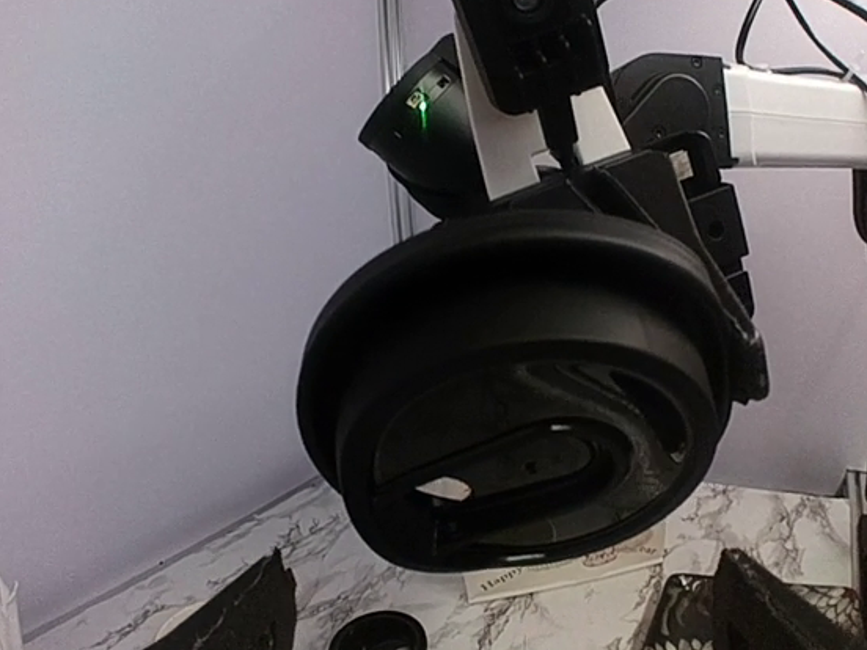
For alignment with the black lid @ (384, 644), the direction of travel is left.
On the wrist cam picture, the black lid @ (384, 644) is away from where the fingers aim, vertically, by 358 millimeters down.
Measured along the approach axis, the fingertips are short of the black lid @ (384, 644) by 186 millimeters.
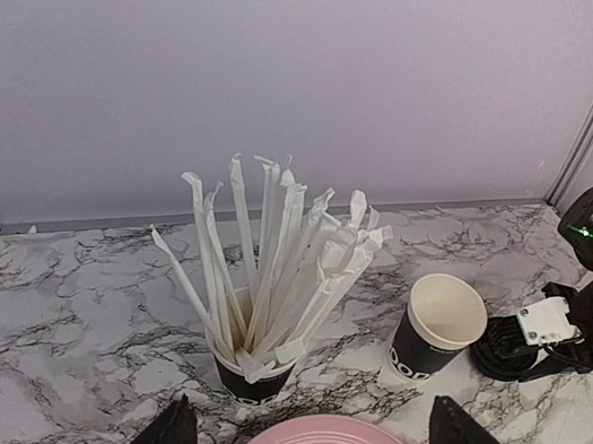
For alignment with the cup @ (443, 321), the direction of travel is right.
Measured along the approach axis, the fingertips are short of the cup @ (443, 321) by 227 millimeters.
